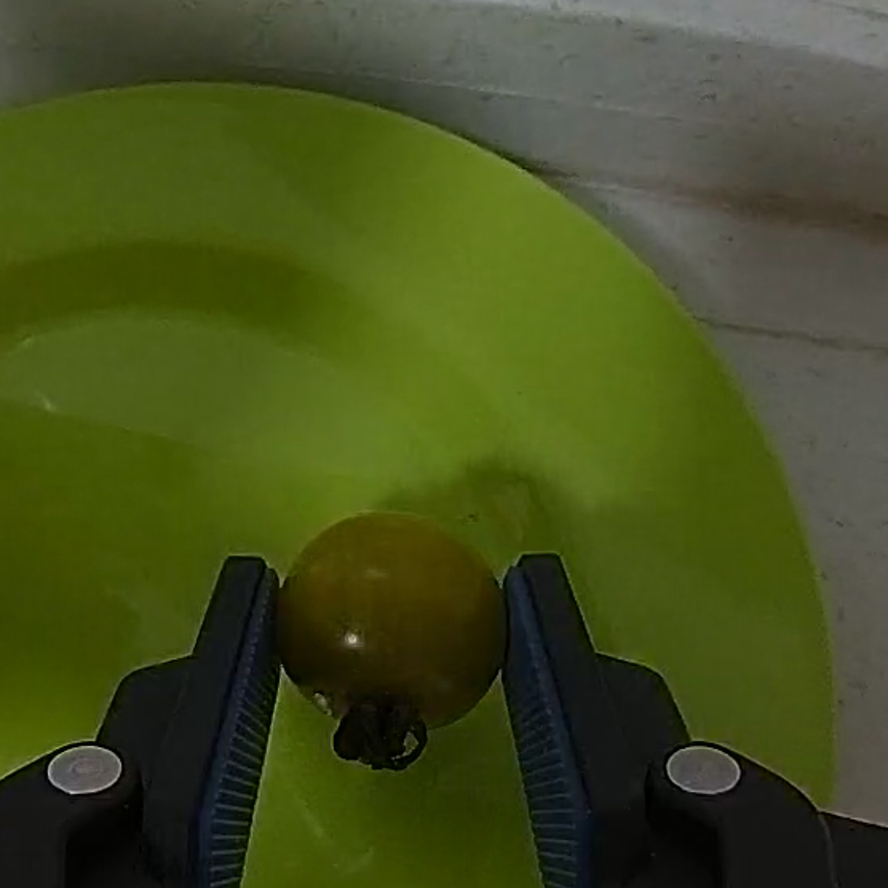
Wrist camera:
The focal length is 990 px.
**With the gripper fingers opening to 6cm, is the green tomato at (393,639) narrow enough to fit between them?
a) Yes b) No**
a

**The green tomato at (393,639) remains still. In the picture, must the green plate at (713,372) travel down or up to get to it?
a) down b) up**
a

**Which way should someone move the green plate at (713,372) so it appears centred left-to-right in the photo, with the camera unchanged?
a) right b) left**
b

